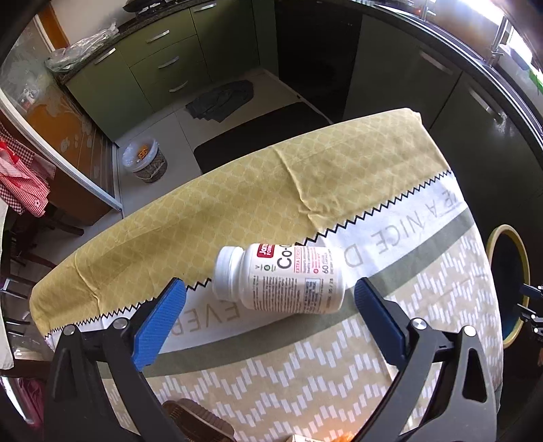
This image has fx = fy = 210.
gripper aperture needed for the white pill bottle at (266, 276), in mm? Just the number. 42
